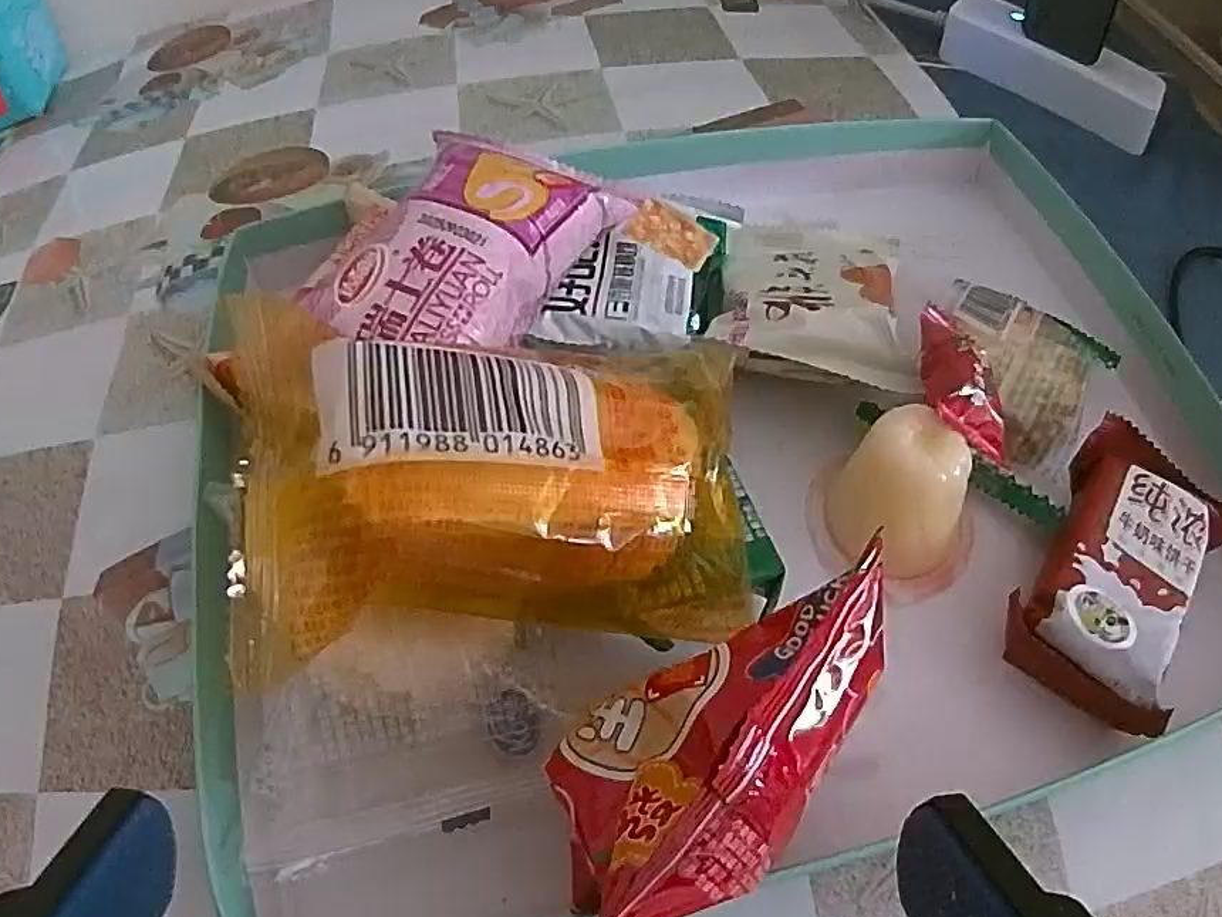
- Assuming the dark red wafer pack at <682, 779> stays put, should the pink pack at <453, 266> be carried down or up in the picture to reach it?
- Down
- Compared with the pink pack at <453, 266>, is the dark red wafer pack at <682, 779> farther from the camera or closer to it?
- Closer
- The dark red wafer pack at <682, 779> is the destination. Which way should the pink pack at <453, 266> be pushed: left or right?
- Right
